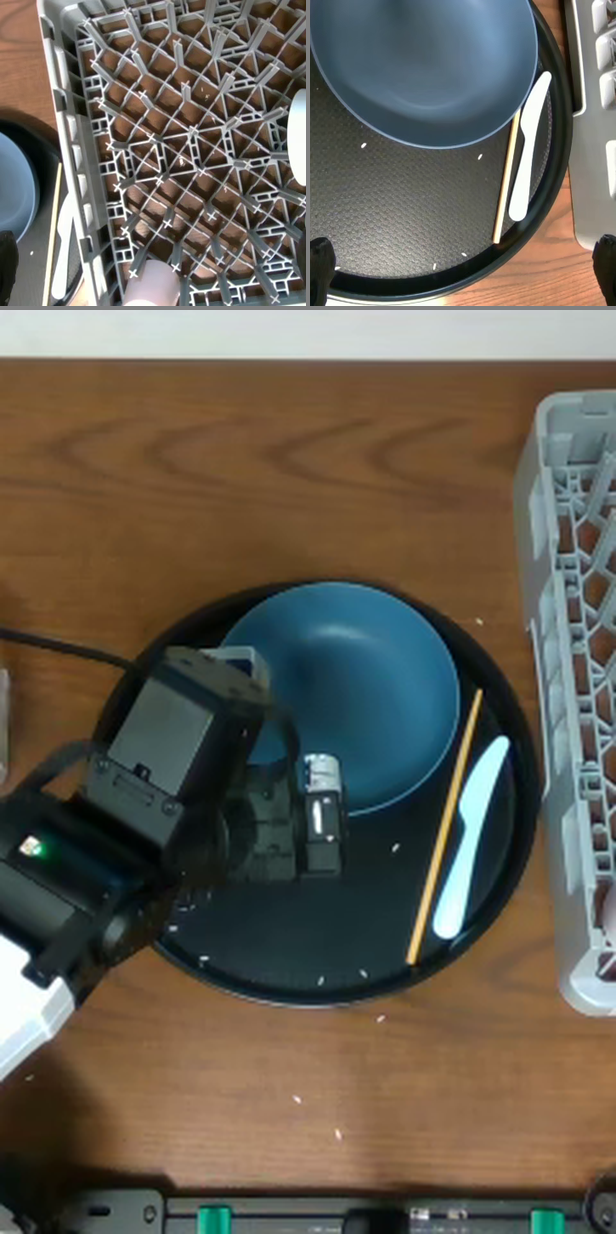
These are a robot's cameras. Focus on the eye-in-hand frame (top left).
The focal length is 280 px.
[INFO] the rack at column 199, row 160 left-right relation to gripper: Right
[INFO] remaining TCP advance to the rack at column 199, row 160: 286 millimeters
